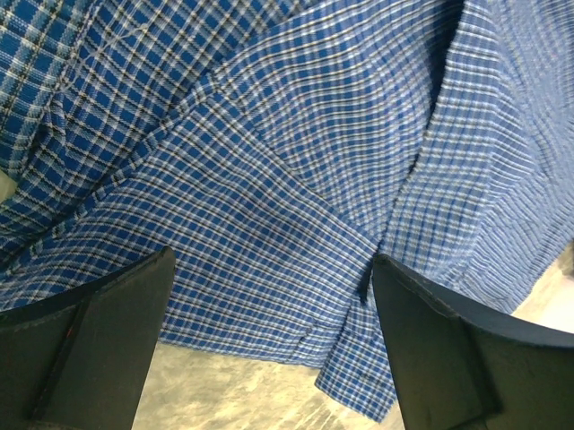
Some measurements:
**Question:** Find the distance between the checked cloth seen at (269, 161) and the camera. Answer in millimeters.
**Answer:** Around 164 millimetres.

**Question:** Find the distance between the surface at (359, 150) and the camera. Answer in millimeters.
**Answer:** Around 187 millimetres.

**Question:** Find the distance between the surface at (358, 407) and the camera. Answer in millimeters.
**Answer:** Around 266 millimetres.

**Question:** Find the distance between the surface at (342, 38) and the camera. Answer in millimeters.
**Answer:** Around 144 millimetres.

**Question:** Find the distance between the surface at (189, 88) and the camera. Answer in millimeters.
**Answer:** Around 131 millimetres.

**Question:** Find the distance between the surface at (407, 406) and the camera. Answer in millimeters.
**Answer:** Around 105 millimetres.

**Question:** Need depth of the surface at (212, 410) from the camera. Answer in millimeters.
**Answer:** Around 233 millimetres.

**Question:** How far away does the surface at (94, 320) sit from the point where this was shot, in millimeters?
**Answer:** Around 89 millimetres.

